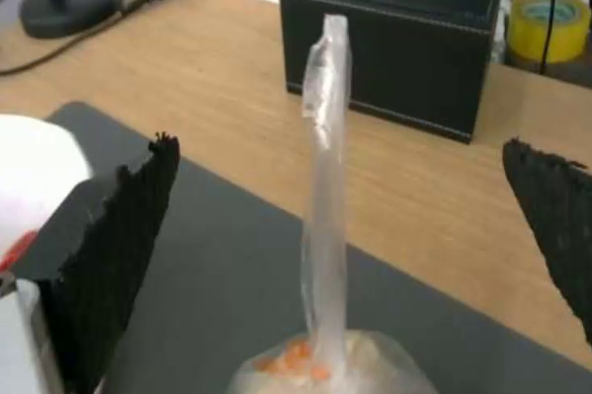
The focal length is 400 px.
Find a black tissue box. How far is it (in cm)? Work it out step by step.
Position in the image: (420, 38)
Edge pixels: (281, 17), (489, 53)
Apparent size = sqrt((489 - 281)^2 + (53 - 17)^2) = 211 px
Physical size ≈ 19.0 cm
Distance = focal length * physical size / apparent size = 400 * 19.0 / 211 = 36.0 cm
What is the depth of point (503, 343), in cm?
25.5
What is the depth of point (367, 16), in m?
0.355
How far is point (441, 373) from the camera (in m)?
0.245
